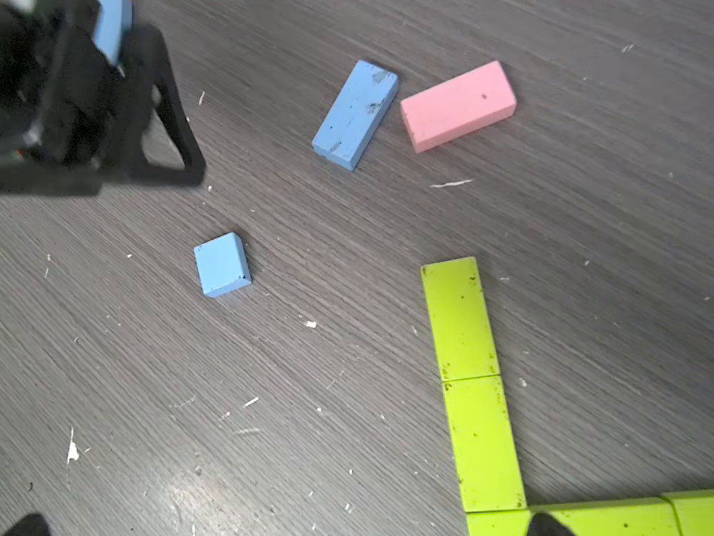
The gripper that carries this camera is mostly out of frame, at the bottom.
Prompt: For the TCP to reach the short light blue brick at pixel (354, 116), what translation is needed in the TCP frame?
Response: right by 32 mm, up by 29 mm, forward by 246 mm

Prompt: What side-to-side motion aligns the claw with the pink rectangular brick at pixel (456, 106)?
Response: right by 91 mm

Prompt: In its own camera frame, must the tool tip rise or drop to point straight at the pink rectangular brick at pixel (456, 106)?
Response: up

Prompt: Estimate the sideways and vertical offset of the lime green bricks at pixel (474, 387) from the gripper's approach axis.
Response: right by 89 mm, down by 78 mm

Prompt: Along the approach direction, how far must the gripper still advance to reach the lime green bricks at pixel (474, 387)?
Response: 134 mm

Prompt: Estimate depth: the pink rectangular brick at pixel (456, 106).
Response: 283 mm

